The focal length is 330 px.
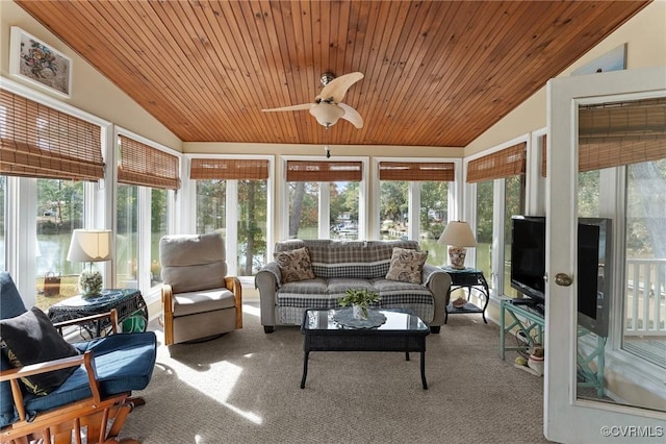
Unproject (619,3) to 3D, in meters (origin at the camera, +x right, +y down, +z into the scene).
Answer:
(1.86, -1.41, 2.10)

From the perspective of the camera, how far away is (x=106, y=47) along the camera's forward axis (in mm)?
2594

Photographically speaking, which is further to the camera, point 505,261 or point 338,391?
point 505,261

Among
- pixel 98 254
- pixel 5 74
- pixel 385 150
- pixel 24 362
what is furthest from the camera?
pixel 385 150

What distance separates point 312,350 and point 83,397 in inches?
54.5

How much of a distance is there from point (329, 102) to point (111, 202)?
231 centimetres

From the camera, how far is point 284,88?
3227mm

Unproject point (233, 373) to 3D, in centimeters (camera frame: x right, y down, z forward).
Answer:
(-82, 125, 268)

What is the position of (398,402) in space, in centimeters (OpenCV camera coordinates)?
(45, 126, 227)

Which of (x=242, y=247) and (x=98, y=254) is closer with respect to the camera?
(x=98, y=254)

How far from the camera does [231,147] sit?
4750 mm

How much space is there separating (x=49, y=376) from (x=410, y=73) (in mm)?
3331

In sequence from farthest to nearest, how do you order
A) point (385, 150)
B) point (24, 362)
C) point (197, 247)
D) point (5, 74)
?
point (385, 150) → point (197, 247) → point (5, 74) → point (24, 362)

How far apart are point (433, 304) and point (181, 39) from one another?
11.2 ft

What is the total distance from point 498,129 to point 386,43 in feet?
7.02

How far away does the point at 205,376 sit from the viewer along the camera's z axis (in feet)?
8.61

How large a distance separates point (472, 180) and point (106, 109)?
173 inches

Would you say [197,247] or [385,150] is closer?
[197,247]

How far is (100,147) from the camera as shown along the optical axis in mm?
2986

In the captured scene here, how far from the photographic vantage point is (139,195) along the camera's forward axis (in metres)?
3.88

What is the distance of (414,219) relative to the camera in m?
4.95

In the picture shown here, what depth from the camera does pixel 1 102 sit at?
6.72 feet

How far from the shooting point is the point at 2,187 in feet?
7.22
